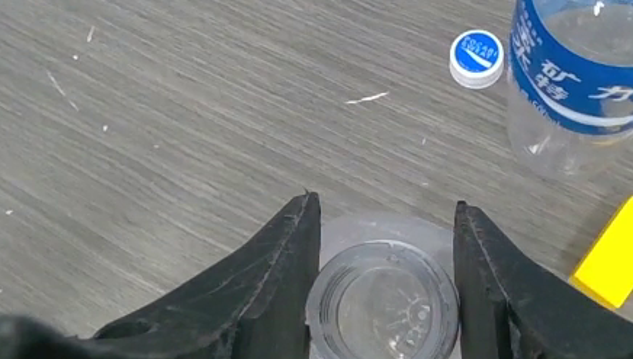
In camera coordinates, the spot at pixel (376, 28) has a depth of 37.0 cm.
The camera's distance to the spot at pixel (389, 153) comes out to 34.8 cm.
Judging by eye, the spot at pixel (362, 282) is 14.5 cm from the camera.
From the viewpoint of this photo, the spot at pixel (397, 199) is 34.0 cm away.
The spot at pixel (458, 297) appears at a camera distance of 12.7 cm.
